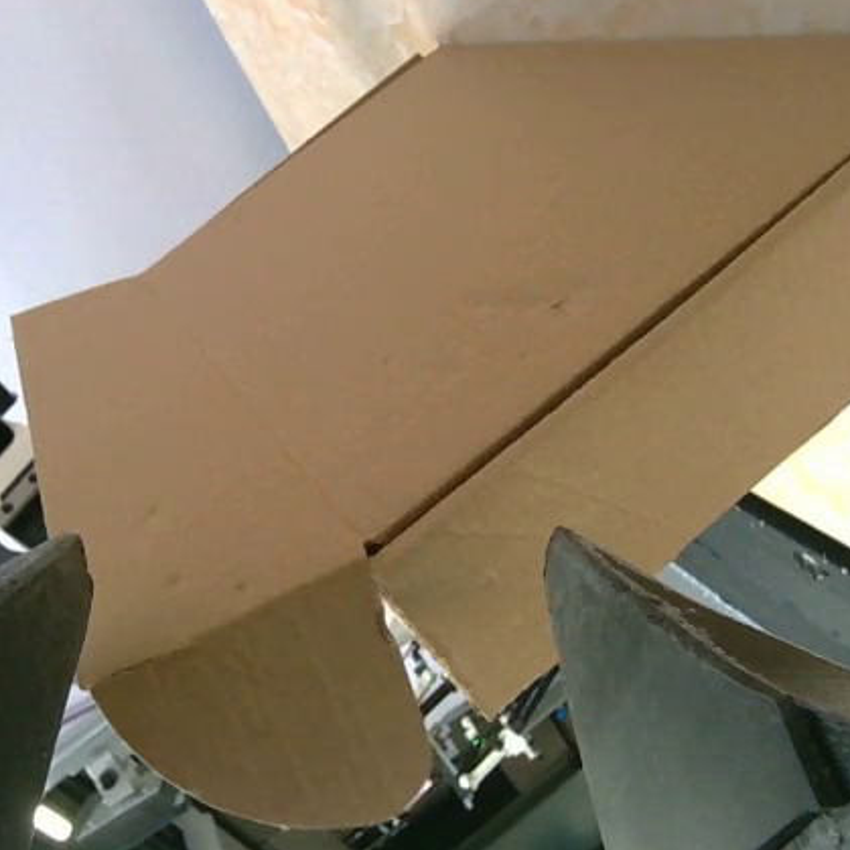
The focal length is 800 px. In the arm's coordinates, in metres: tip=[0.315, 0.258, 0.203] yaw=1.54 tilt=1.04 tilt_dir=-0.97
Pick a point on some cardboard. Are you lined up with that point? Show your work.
Cardboard: at (567, 282)
Spot straight below the gripper: (318, 544)
Error right in the image: about -0.015 m (measured parallel to the ground, though from here the point appears right of the landing spot)
Error up in the image: about -0.024 m (measured parallel to the ground, though from here the point appears above the landing spot)
Image right, in the arm's axes = (cos(yaw), sin(yaw)) = (cos(1.54), sin(1.54)) = (0.031, 1.000)
Image up, in the arm's axes = (-sin(yaw), cos(yaw)) = (-1.000, 0.031)
Move = error right * image right + error up * image up = -0.015 * (0.031, 1.000) + (-0.024) * (-1.000, 0.031) = (0.024, -0.016) m
New position = tip + move = (0.315, 0.258) + (0.024, -0.016) = (0.339, 0.242) m
Length of the move = sqrt(0.024^2 + (-0.016)^2) = 0.029 m
Lined up (within 0.02 m)? 0.029 >= 0.02, so no
